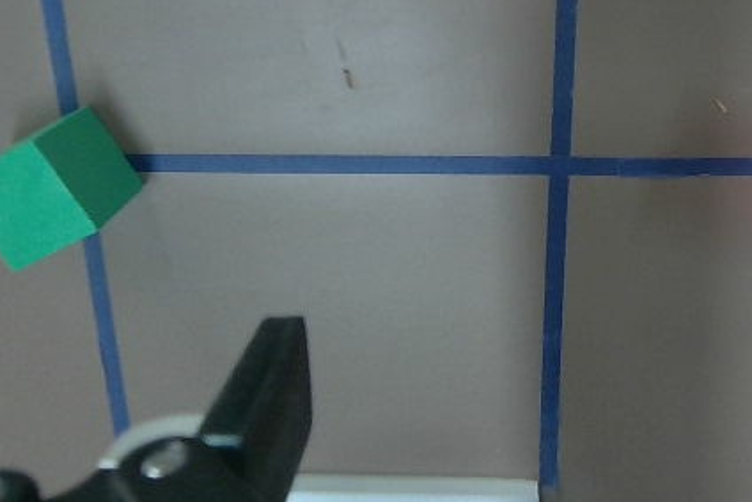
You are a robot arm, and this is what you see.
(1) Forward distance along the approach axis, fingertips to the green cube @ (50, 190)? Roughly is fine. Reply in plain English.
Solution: The forward offset of the green cube @ (50, 190) from the gripper's fingertips along the gripper's axis is 19 centimeters.
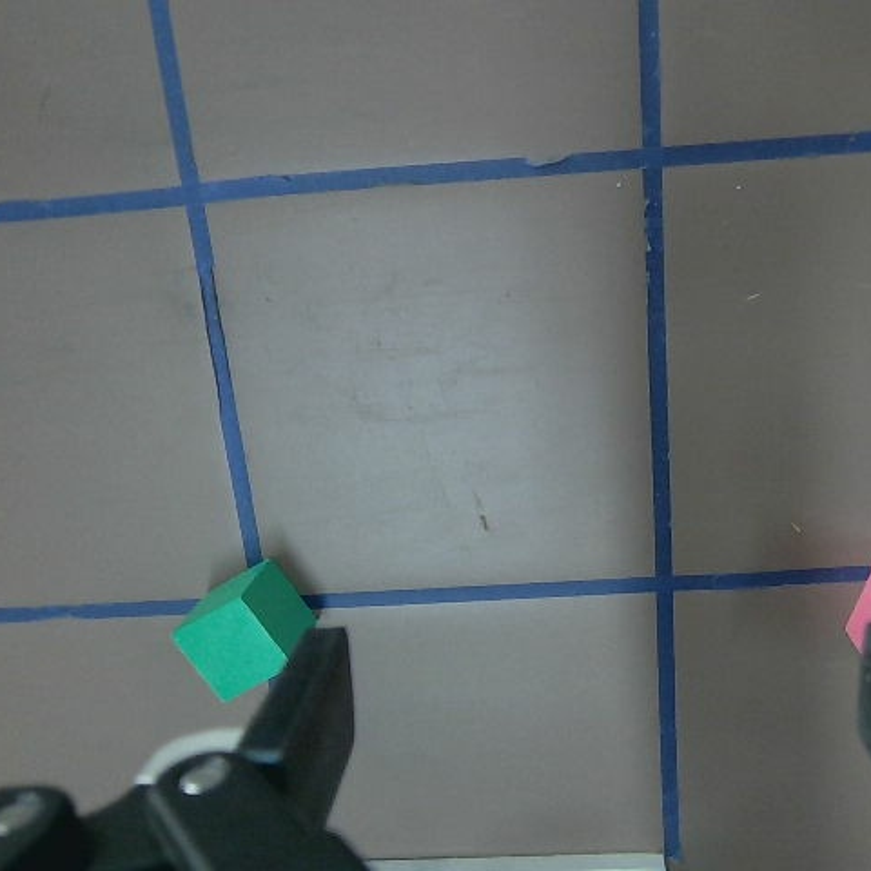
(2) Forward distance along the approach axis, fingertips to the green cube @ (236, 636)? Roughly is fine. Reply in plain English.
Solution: The forward offset of the green cube @ (236, 636) from the gripper's fingertips along the gripper's axis is 27 centimeters.
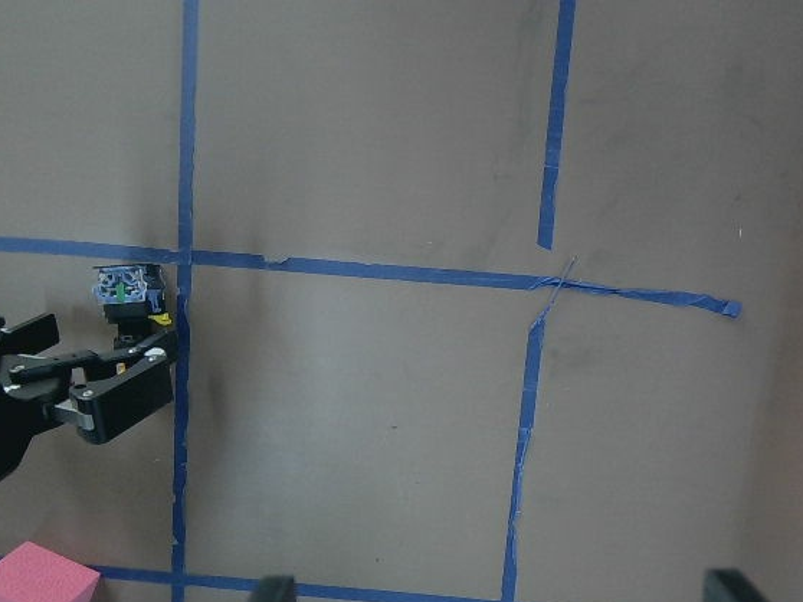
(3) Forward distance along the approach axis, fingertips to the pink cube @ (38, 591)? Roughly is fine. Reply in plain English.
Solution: The forward offset of the pink cube @ (38, 591) from the gripper's fingertips along the gripper's axis is 28 centimeters.
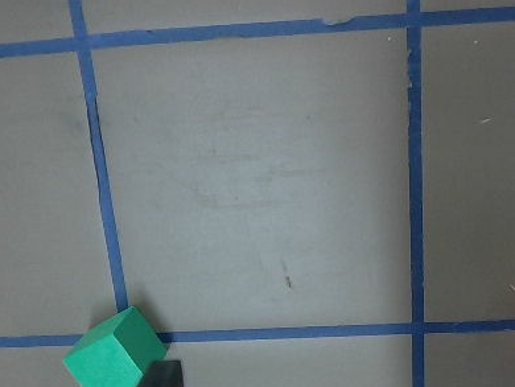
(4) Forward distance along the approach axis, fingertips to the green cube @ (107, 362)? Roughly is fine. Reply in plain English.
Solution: The forward offset of the green cube @ (107, 362) from the gripper's fingertips along the gripper's axis is 27 centimeters.
